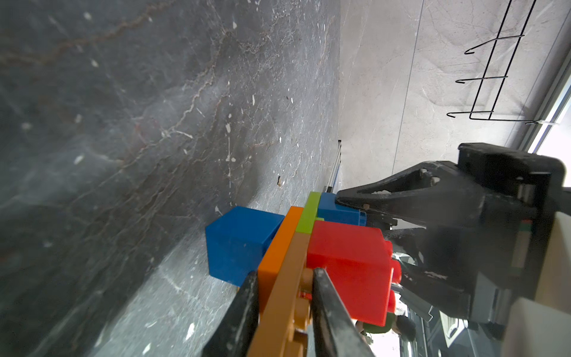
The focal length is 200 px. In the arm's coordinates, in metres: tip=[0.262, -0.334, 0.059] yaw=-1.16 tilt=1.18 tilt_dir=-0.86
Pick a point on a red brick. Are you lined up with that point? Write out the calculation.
Red brick: pixel (348, 271)
Spot straight below the gripper: (226, 265)
Gap right in the picture ≈ 0.008 m
Gap up in the picture ≈ 0.010 m (measured parallel to the ground, though from here the point appears below the landing spot)
Picture right, in the arm's axes = (cos(yaw), sin(yaw)) = (cos(-1.16), sin(-1.16)) = (0.399, -0.917)
Picture up, in the arm's axes = (-sin(yaw), cos(yaw)) = (0.917, 0.399)
Move = gap right · picture right + gap up · picture up = 0.008 · (0.399, -0.917) + 0.010 · (0.917, 0.399) = (0.012, -0.003) m
Goal = tip + move = (0.262, -0.334) + (0.012, -0.003) = (0.274, -0.337) m
Length of the move = √(0.012² + (-0.003)²) = 0.012 m
Lined up (within 0.02 m)? 0.012 < 0.02, so yes
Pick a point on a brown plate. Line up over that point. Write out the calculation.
Brown plate: pixel (287, 296)
Spot straight below the gripper: (226, 265)
Gap right in the picture ≈ -0.022 m (measured parallel to the ground, though from here the point appears right of the landing spot)
Gap up in the picture ≈ 0.015 m (measured parallel to the ground, though from here the point appears below the landing spot)
Picture right, in the arm's axes = (cos(yaw), sin(yaw)) = (cos(-1.16), sin(-1.16)) = (0.399, -0.917)
Picture up, in the arm's axes = (-sin(yaw), cos(yaw)) = (0.917, 0.399)
Move = gap right · picture right + gap up · picture up = -0.022 · (0.399, -0.917) + 0.015 · (0.917, 0.399) = (0.005, 0.026) m
Goal = tip + move = (0.262, -0.334) + (0.005, 0.026) = (0.267, -0.308) m
Length of the move = √(0.005² + 0.026²) = 0.026 m
Already lined up (within 0.02 m)? 0.026 ≥ 0.02, so no
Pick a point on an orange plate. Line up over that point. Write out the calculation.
Orange plate: pixel (278, 247)
Spot straight below the gripper: (226, 265)
Gap right in the picture ≈ 0.000 m
Gap up in the picture ≈ 0.017 m
Picture right, in the arm's axes = (cos(yaw), sin(yaw)) = (cos(-1.16), sin(-1.16)) = (0.399, -0.917)
Picture up, in the arm's axes = (-sin(yaw), cos(yaw)) = (0.917, 0.399)
Move = gap right · picture right + gap up · picture up = 0.000 · (0.399, -0.917) + 0.017 · (0.917, 0.399) = (0.016, 0.007) m
Goal = tip + move = (0.262, -0.334) + (0.016, 0.007) = (0.278, -0.327) m
Length of the move = √(0.016² + 0.007²) = 0.017 m
Already lined up (within 0.02 m)? 0.017 < 0.02, so yes
